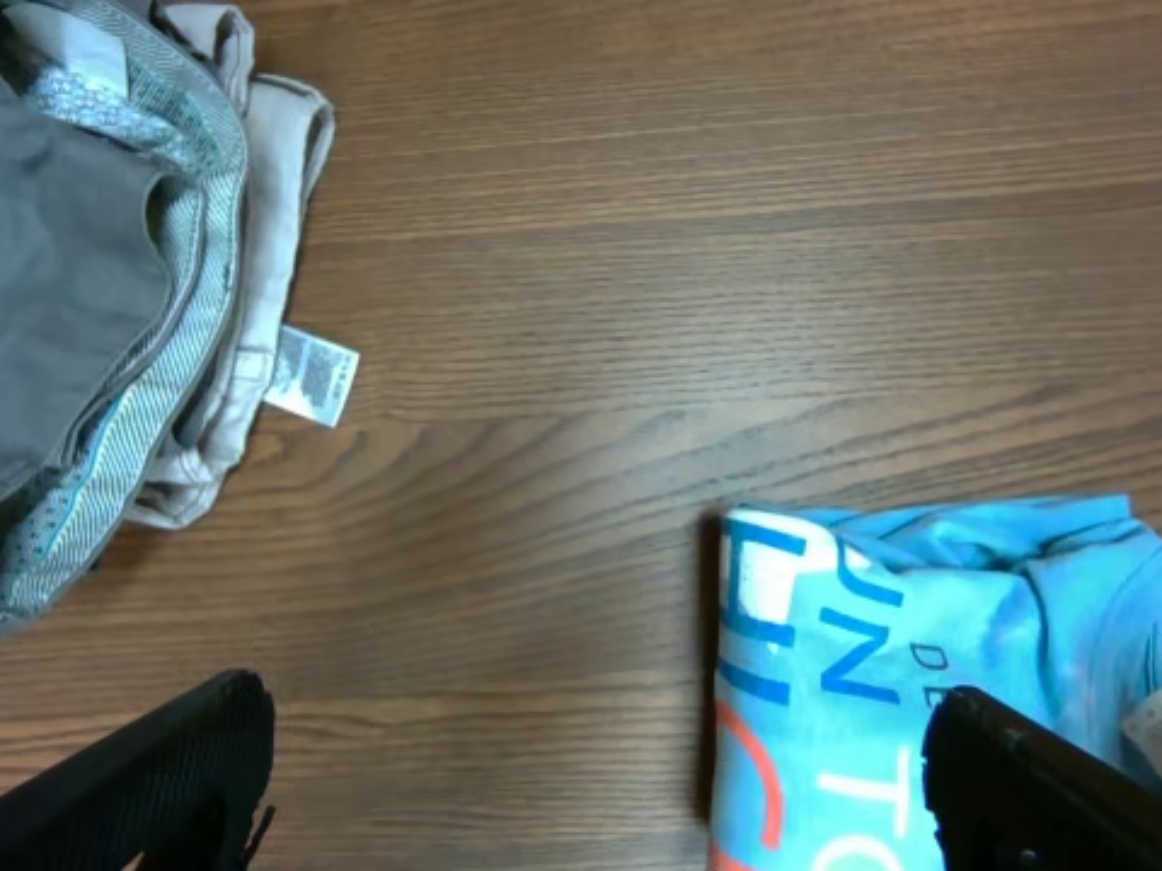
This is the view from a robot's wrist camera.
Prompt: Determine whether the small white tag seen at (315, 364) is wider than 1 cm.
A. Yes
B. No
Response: A.

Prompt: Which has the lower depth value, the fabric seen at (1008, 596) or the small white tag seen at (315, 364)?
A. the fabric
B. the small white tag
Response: A.

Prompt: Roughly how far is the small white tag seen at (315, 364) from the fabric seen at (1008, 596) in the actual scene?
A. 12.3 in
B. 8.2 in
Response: A.

